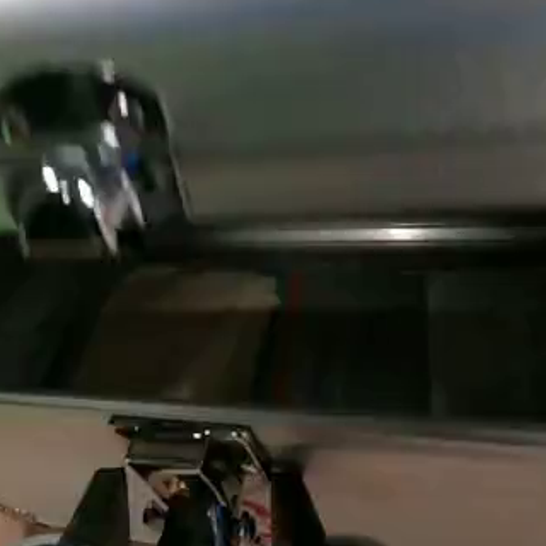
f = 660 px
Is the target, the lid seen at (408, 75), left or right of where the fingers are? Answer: Right
